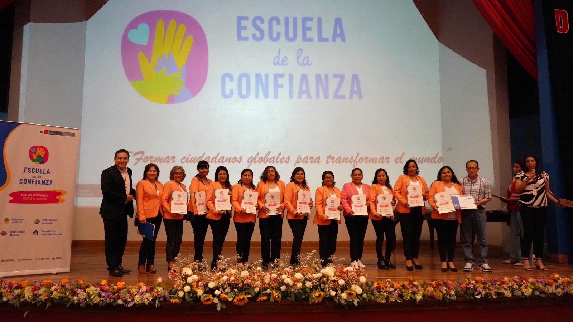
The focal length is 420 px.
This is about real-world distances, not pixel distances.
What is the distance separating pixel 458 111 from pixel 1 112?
7707 mm

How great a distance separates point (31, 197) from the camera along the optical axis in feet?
14.7

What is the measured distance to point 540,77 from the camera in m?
5.60

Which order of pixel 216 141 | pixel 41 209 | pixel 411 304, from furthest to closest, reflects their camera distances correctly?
1. pixel 216 141
2. pixel 41 209
3. pixel 411 304

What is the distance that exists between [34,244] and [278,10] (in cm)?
546

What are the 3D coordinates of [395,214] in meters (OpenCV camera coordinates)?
(1.48, 0.73, 5.68)

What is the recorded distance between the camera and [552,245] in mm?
5492

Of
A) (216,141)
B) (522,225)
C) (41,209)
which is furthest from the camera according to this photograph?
(216,141)

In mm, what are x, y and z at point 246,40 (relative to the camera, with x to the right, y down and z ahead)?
(-729, -2175, 7527)

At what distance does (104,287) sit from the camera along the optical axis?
11.0 ft

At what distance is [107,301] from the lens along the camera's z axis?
3293 millimetres

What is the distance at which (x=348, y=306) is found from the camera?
3.42m

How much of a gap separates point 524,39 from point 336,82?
118 inches

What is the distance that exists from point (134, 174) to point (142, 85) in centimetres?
159

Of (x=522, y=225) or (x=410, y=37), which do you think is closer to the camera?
(x=522, y=225)

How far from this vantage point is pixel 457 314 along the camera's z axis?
141 inches

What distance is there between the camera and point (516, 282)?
3.71 meters

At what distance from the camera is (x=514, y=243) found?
17.7 ft

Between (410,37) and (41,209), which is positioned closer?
(41,209)

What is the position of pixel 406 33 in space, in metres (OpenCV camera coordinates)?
(2.25, -2.39, 7.79)

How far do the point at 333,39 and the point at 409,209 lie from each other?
12.7 feet

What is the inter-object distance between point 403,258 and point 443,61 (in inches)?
151

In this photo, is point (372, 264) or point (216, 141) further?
point (216, 141)
